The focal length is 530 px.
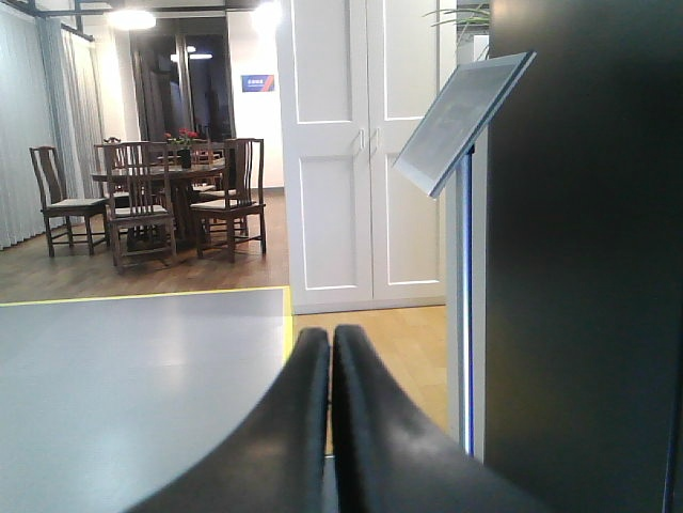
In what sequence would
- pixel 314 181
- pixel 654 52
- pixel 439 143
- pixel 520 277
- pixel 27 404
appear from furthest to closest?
pixel 314 181 → pixel 27 404 → pixel 520 277 → pixel 439 143 → pixel 654 52

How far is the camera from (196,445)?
66.97 inches

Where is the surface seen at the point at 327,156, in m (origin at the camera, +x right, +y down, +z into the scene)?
(0.000, -0.392, 2.496)

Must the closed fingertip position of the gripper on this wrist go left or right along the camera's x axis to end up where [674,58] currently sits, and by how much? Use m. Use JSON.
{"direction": "right", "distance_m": 0.376}

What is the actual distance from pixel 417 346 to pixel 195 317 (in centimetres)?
116.1

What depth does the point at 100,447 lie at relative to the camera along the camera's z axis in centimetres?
170.8

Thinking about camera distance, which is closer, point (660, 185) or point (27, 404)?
point (660, 185)

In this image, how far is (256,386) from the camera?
1987 mm

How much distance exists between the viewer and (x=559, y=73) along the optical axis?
787mm

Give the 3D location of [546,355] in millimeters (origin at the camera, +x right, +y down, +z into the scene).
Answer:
(366, 193, 878)

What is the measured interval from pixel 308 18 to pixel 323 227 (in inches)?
38.08

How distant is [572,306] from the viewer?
0.79 meters

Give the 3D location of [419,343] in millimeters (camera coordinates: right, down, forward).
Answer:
(391, 442, 2213)

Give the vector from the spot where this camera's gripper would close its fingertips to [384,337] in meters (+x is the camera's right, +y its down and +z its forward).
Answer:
(0.251, 0.399, 2.168)

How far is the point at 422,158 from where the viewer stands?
77.6cm

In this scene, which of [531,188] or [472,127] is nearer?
[472,127]

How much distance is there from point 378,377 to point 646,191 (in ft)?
2.14

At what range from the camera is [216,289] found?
308.8cm

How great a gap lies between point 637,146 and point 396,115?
6.317 feet

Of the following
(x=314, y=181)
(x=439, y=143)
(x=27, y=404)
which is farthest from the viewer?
(x=314, y=181)

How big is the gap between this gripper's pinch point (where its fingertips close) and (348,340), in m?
0.01

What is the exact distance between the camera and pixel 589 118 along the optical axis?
725 mm

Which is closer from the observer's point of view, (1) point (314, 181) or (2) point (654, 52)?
(2) point (654, 52)

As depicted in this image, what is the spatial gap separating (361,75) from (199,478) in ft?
8.29

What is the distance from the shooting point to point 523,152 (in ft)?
3.00

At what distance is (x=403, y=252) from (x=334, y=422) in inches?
98.61

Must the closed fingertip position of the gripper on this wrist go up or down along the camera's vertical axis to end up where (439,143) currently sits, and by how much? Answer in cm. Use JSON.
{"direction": "up", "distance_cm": 16.4}
